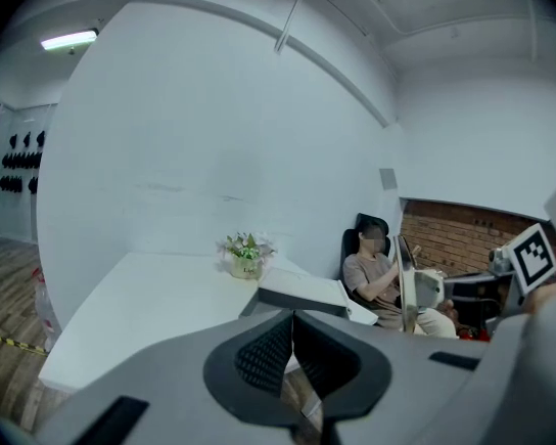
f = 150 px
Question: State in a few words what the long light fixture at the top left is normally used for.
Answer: Lighting the room

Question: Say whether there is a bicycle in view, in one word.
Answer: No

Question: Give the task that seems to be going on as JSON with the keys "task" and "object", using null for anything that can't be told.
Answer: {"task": "moving an open gripper over a table", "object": null}

Question: Guess how far the spot at pixel [382, 254] is from the lens.
Answer: ~1.07 m

Question: I'm wondering how far the spot at pixel [394, 114] is from the spot at pixel [381, 113].
Answer: ~0.36 m

Question: The spot at pixel [378, 184] from the spot at pixel [246, 196], distance?
Answer: ~1.30 m

Question: Could you figure out which of the container at [298, 297] and the spot at pixel [378, 184] is farther away?
Answer: the spot at pixel [378, 184]

